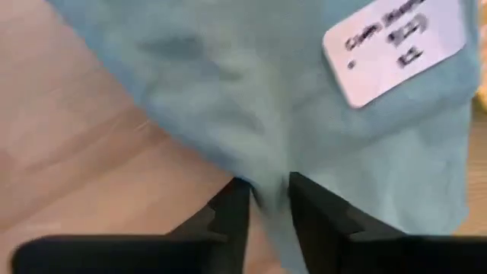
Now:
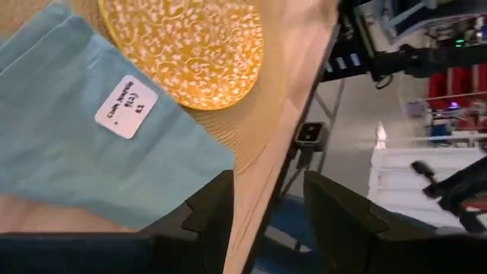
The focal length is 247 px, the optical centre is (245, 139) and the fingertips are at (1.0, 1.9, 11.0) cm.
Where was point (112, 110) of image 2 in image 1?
[360, 34]
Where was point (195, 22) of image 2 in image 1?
out of view
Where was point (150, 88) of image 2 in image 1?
[461, 21]
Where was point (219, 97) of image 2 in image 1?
out of view
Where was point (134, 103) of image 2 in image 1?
[406, 41]
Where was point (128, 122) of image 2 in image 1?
[370, 75]
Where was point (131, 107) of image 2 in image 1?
[396, 47]
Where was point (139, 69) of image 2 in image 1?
out of view
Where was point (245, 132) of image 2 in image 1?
out of view
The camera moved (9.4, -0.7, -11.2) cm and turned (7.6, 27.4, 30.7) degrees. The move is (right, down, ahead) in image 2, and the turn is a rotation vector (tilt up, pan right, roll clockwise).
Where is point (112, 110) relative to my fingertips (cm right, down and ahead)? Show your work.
Same point in image 1: (360, 34)
Lens distortion: small
Corrected for the turn = (360, 34) rotated by (-7.6, -27.4, -30.7) degrees = (184, 64)
Parallax in x = 184 - 112 = 72 px
Pixels from centre = 184 - 245 = -61 px
Depth = (focal length * move right - pixels from centre * move ahead) / parallax = (247 * 9.4 - (-61) * (-11.2)) / 72 = (2321.8 - 683.2) / 72 = 1638.6 / 72 = 22.8 cm
Right of the camera = (x - centre x) * depth / focal length = (112 - 245) * 22.8 / 247 = -12.3 cm
Down from the camera = (y - centre y) * depth / focal length = (110 - 139) * 22.8 / 247 = -2.7 cm
Offset = (right, down, depth) - fingertips = (-12.3, -2.7, 22.8) - (1.0, 1.9, 11.0) = (-13.3, -4.6, 11.8) cm
If I closed now, would that point be between the fingertips? no
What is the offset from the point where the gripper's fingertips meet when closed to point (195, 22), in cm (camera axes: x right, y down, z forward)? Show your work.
Same point in image 1: out of view, so can't triangulate
Depth by eye ~ 29.5 cm
Right of the camera = (x - centre x) * depth / focal length = (195 - 245) * 29.5 / 247 = -6.0 cm
Down from the camera = (y - centre y) * depth / focal length = (22 - 139) * 29.5 / 247 = -14.0 cm
Offset = (right, down, depth) - fingertips = (-6.0, -14.0, 29.5) - (1.0, 1.9, 11.0) = (-7.0, -15.9, 18.5) cm
If I closed now, would that point be between the fingertips? no
